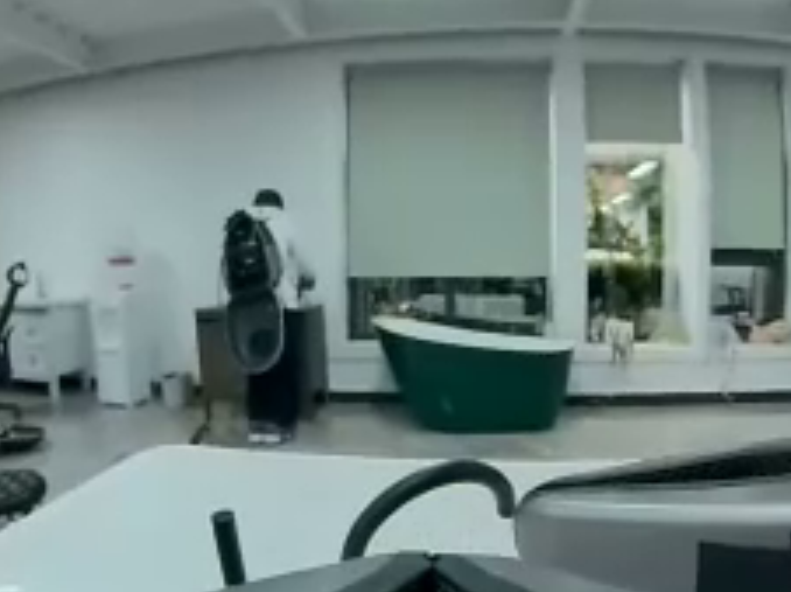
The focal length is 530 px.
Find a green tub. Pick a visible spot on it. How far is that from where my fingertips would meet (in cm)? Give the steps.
Where the fingertips would meet: at (460, 545), depth ≈ 11.0 cm
Green tub: at (477, 366), depth ≈ 312.1 cm
Forward = object depth − fingertip depth = 312.1 − 11.0 = 301.1 cm
Right of the fingertips ≈ 31.4 cm
Down from the fingertips ≈ 33.3 cm
Distance = √(forward² + right² + down²) = √(301.1² + 31.4² + 33.3²) = 304.6 cm
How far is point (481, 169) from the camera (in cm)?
387.4
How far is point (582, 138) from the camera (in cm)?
373.3
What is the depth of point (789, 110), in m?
3.537
